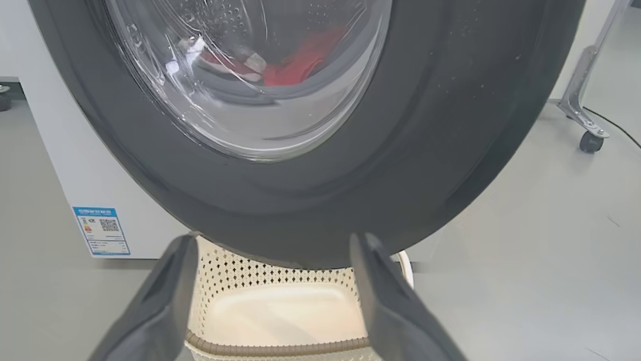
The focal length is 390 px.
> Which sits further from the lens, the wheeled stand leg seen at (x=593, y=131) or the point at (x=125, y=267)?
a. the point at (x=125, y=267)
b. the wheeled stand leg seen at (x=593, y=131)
b
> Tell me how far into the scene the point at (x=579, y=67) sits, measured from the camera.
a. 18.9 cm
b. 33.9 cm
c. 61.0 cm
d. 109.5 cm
d
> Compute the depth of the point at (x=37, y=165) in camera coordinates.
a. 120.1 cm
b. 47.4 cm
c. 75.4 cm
c
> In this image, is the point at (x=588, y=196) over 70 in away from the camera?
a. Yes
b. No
b
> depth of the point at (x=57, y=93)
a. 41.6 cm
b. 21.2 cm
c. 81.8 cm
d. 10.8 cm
a
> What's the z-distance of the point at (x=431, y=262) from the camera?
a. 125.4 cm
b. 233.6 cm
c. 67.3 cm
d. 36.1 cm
c
